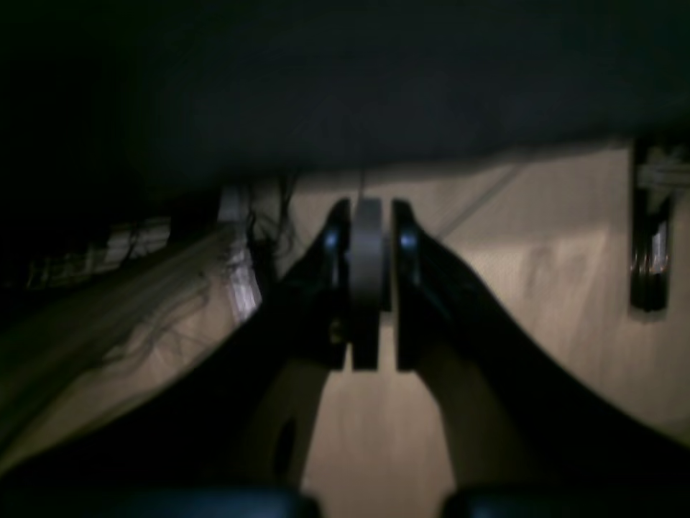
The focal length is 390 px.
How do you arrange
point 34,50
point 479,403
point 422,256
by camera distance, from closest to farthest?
1. point 479,403
2. point 422,256
3. point 34,50

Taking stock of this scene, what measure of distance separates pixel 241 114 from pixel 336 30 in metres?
0.050

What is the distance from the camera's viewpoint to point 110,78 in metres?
0.157

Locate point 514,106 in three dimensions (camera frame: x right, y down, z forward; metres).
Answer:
(0.075, -0.067, 0.169)

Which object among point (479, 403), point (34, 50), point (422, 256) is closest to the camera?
point (479, 403)

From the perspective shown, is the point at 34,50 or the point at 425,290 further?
the point at 34,50

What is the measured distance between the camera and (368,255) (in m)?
0.087

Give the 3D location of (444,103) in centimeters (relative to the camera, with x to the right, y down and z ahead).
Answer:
(4.3, -6.7, 16.7)

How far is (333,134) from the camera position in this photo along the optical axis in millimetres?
168

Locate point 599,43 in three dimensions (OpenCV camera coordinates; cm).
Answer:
(11.2, -9.4, 16.2)

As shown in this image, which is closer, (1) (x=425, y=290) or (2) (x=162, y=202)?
(1) (x=425, y=290)

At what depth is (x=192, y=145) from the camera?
16.6 centimetres

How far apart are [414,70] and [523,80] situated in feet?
0.161

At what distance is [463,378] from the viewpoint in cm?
6.6

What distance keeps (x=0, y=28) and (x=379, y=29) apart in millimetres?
138

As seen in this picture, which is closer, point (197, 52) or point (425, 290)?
point (425, 290)

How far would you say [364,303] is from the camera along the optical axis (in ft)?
0.291

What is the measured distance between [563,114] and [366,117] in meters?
0.090

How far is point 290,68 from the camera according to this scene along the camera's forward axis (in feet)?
0.524

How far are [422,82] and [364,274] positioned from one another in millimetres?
113

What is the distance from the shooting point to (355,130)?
0.168 m

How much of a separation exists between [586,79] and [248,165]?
154mm

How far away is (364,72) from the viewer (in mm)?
161
